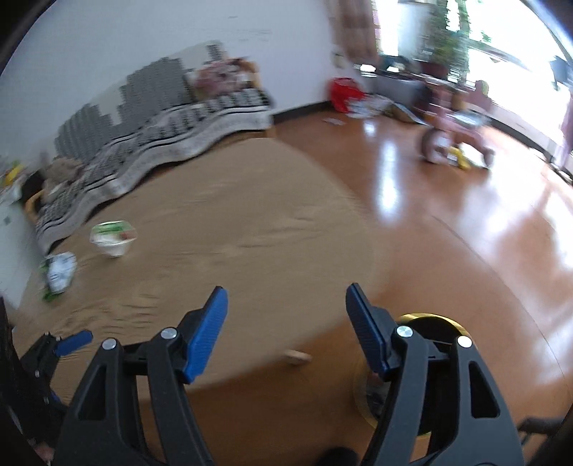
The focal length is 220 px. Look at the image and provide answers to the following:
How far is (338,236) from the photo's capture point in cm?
27.2

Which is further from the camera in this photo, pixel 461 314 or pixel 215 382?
pixel 461 314

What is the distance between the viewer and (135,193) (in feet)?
1.611

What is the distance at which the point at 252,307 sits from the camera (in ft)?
0.746

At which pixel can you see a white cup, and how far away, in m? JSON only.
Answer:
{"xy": [114, 237], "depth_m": 0.315}

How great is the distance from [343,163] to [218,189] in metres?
0.973

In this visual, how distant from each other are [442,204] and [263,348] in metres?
1.045

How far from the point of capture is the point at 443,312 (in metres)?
0.548

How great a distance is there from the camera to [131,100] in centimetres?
100.1

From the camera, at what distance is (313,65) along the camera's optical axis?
5.240ft

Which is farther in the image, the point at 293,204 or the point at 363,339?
the point at 293,204

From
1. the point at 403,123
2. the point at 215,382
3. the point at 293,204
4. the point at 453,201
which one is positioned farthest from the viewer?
the point at 403,123

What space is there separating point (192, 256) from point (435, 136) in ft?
4.300

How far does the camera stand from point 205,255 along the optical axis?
11.45 inches

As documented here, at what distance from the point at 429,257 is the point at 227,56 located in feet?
5.662

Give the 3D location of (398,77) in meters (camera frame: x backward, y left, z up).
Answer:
(-1.612, -1.138, 1.626)

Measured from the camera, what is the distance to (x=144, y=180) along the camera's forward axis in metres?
0.910

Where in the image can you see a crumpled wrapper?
(60, 271)

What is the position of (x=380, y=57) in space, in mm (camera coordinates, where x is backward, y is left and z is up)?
(-1473, -908, 1735)
